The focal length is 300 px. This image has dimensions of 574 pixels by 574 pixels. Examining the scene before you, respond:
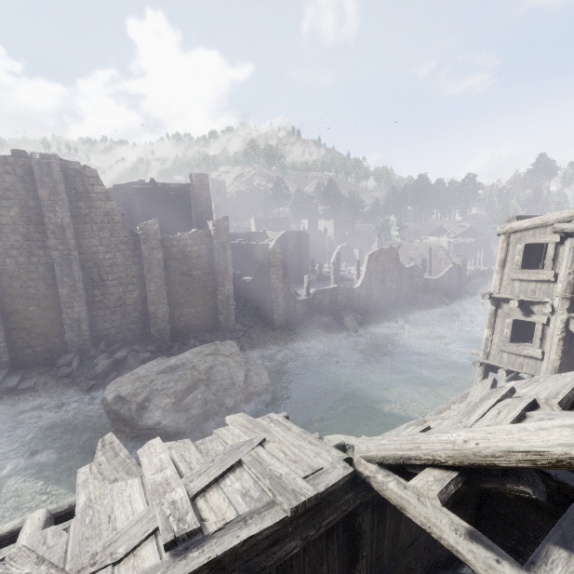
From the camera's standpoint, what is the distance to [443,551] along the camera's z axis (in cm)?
753

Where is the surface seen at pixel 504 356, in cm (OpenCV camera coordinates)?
(858, 276, 1176)

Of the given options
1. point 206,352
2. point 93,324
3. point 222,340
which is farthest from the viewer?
point 222,340

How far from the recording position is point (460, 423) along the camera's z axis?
498 cm

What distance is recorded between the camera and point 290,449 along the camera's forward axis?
553 cm

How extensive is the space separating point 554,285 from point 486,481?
979 cm

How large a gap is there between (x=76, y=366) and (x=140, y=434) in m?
8.93

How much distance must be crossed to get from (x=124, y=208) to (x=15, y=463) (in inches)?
862

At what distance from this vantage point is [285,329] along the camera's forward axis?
1074 inches

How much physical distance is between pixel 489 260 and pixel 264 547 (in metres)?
78.9

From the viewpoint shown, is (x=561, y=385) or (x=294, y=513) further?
(x=561, y=385)

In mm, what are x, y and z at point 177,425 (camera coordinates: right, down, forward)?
(-4920, 6216, 13269)

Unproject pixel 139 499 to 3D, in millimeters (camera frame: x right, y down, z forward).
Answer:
(-2335, 3349, 4665)

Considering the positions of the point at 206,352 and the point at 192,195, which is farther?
the point at 192,195

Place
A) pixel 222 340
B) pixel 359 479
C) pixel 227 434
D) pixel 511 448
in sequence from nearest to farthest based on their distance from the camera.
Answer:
1. pixel 511 448
2. pixel 359 479
3. pixel 227 434
4. pixel 222 340

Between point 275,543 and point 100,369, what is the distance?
1802cm

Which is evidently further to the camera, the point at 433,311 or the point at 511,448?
the point at 433,311

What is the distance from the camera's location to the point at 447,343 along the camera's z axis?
26734mm

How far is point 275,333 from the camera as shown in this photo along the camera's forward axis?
26488 mm

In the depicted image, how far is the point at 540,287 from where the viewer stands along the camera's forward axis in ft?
34.9

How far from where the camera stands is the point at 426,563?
7149mm

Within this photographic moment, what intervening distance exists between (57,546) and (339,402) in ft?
51.0

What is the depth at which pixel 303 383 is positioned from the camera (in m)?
19.8
